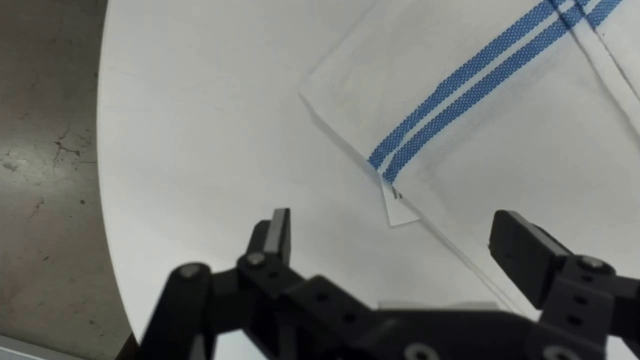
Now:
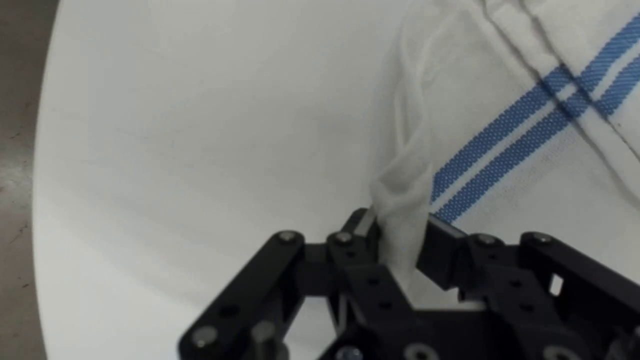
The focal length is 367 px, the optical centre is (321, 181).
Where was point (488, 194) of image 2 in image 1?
[463, 115]
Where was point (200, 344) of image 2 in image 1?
on the gripper
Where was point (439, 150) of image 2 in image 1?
[423, 81]
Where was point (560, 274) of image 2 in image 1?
on the gripper
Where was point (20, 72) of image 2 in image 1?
[23, 52]
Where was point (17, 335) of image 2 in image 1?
[43, 304]
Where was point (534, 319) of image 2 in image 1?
on the gripper
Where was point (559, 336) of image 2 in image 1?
on the gripper
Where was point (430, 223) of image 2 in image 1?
on the gripper
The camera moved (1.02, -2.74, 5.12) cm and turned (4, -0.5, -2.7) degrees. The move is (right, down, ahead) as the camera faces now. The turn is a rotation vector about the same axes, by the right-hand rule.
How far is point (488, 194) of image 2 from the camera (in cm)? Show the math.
In image 1: (463, 115)
Lens distortion: small
Without the rotation = (463, 115) rotated by (-4, 0.5, 2.7) degrees = (468, 148)
Shift in y = 148 − 194 = -46 px
Pixels from centre = 148 − 181 = -33 px
Depth = (focal length × move down − pixels from centre × move ahead) / shift = (367 × (-2.74) − (-33) × 5.12) / (-46) = (-1005.58 − (-168.96)) / (-46) = -836.62 / (-46) = 18.2 cm
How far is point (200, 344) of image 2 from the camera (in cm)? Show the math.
In image 1: it moves with the camera, so can't triangulate
Estimated depth ≈ 8.2 cm
